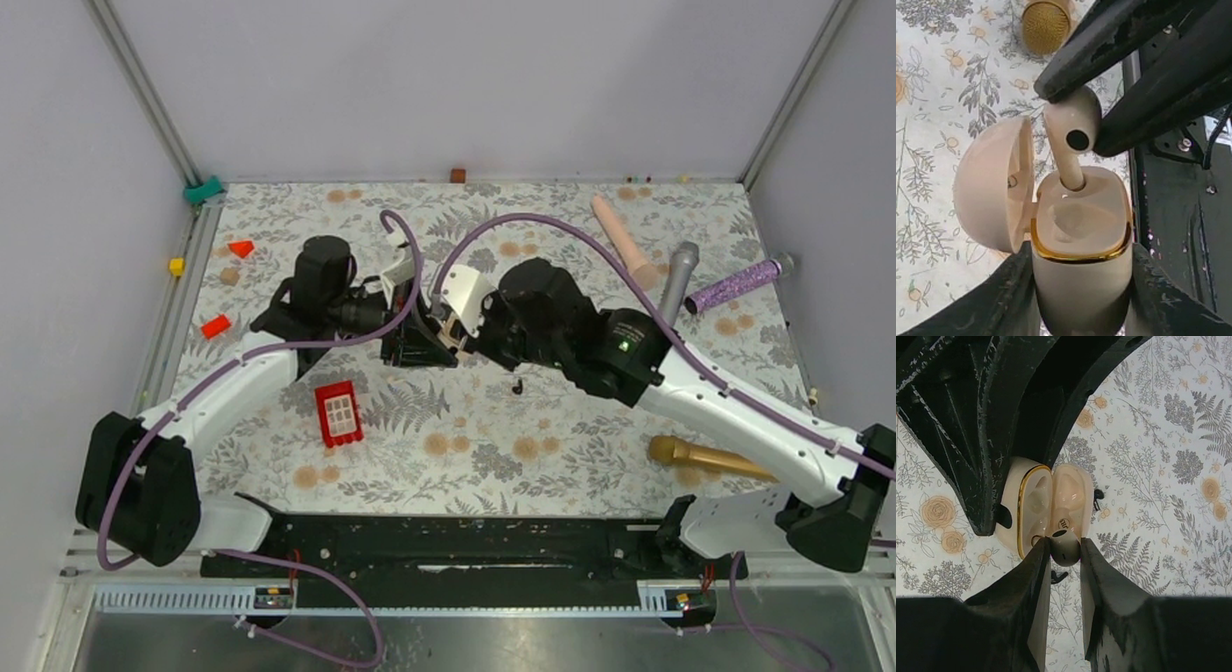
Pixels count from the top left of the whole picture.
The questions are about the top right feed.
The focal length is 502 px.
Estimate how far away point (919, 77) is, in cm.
43.2
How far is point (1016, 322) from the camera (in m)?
0.094
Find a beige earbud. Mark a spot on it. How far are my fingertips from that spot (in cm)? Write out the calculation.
Where the fingertips would meet: pixel (1081, 254), depth ≈ 14.9 cm
Beige earbud: pixel (1072, 126), depth ≈ 11.9 cm
Forward = object depth − fingertip depth = 11.9 − 14.9 = -3.0 cm
Right of the fingertips ≈ -0.2 cm
Down from the fingertips ≈ -3.4 cm
Straight-line distance = √(forward² + right² + down²) = √((-3.0)² + (-0.2)² + (-3.4)²) = 4.5 cm
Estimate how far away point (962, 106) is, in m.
0.436
